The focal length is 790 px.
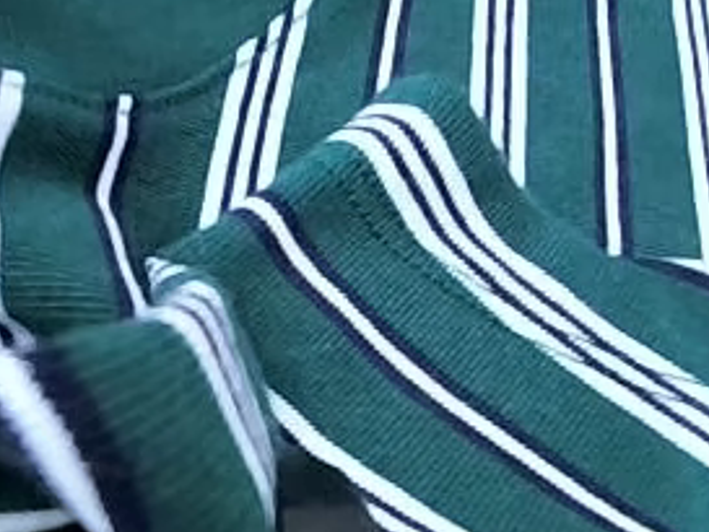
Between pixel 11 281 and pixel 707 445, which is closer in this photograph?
pixel 11 281

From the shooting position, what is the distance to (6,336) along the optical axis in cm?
8.5

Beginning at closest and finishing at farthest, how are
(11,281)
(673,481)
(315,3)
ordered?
(11,281) < (673,481) < (315,3)

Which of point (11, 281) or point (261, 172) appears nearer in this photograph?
point (11, 281)

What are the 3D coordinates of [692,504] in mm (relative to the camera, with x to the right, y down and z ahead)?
(46, 33, 110)

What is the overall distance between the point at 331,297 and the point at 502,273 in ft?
0.085

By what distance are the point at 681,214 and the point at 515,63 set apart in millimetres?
42

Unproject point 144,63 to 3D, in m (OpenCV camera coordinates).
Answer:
(-0.033, -0.031, 0.124)

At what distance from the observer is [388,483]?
0.100 meters

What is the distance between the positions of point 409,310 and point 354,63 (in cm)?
5.0

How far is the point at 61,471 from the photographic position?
0.190 feet

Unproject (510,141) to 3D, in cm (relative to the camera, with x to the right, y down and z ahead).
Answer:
(2.8, -2.2, 15.2)

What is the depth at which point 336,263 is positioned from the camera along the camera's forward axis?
4.36 inches

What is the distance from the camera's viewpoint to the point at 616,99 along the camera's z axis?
0.536 ft

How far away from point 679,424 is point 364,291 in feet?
0.158

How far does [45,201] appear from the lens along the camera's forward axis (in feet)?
0.321

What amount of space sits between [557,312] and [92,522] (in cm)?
7.8

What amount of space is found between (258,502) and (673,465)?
0.069m

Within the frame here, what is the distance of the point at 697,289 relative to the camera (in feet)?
0.419

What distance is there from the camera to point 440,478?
10.2cm

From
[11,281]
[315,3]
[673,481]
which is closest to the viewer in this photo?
[11,281]

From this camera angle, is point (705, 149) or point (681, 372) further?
point (705, 149)

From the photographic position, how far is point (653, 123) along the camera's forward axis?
16.2 centimetres
